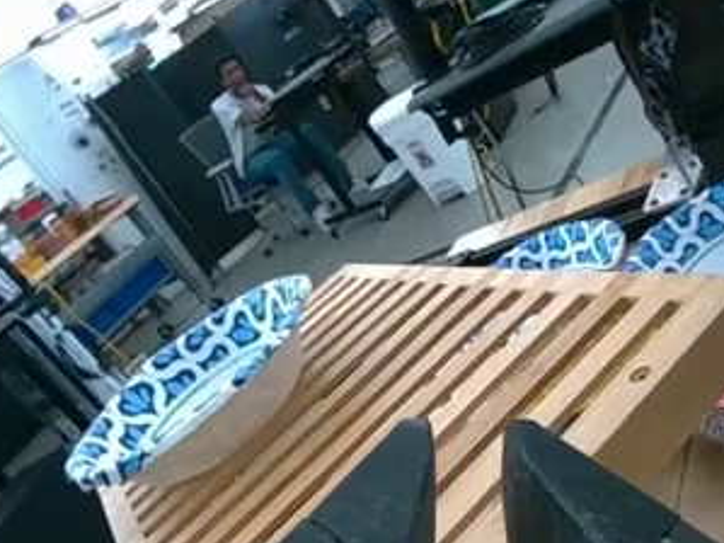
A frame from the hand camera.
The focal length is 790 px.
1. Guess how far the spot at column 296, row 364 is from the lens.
The spot at column 296, row 364 sits about 481 millimetres away.
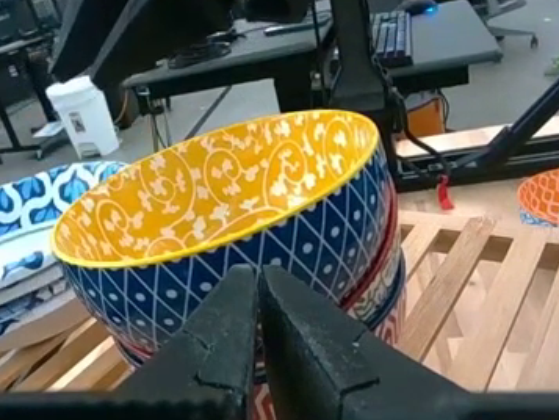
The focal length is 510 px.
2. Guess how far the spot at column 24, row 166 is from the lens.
The spot at column 24, row 166 sits about 3781 millimetres away.
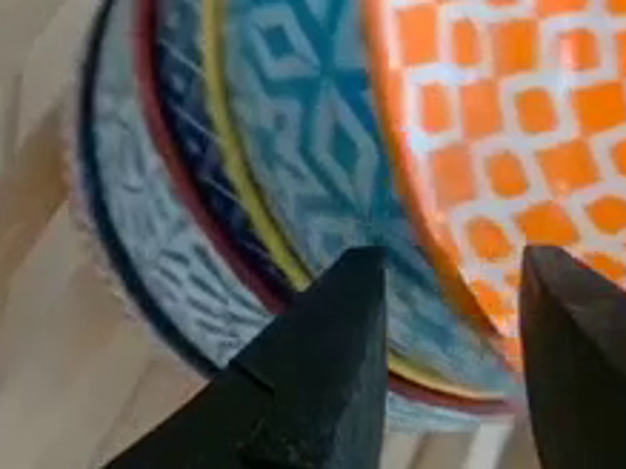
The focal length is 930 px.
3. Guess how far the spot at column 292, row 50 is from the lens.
The spot at column 292, row 50 sits about 123 millimetres away.
